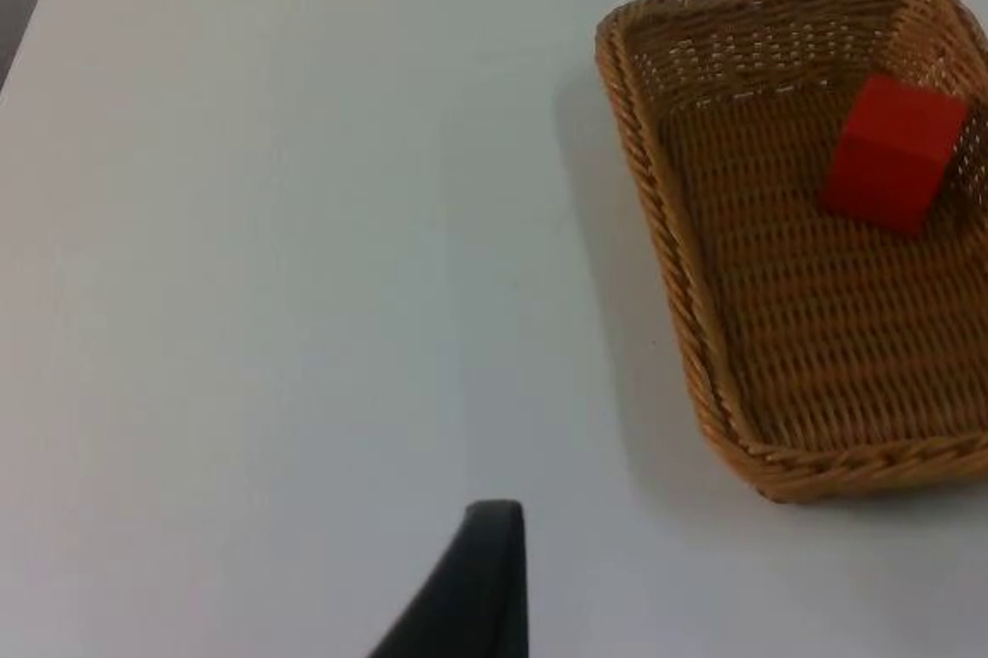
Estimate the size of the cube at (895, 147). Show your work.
True size ≈ 6.7 cm
Edge pixels: (871, 221), (915, 88)
Size in pixels = sqrt((915 - 871)^2 + (221 - 88)^2) = 140 px
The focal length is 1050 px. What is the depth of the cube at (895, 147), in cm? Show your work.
Distance from the camera = focal length * true size / size in pixels = 1050 * 6.7 / 140 = 50.2 cm
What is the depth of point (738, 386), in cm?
47.3
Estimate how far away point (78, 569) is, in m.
0.434
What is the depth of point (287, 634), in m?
0.412
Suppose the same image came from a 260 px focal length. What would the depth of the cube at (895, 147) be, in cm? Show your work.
Distance from the camera = focal length * true size / size in pixels = 260 * 6.7 / 140 = 12.4 cm
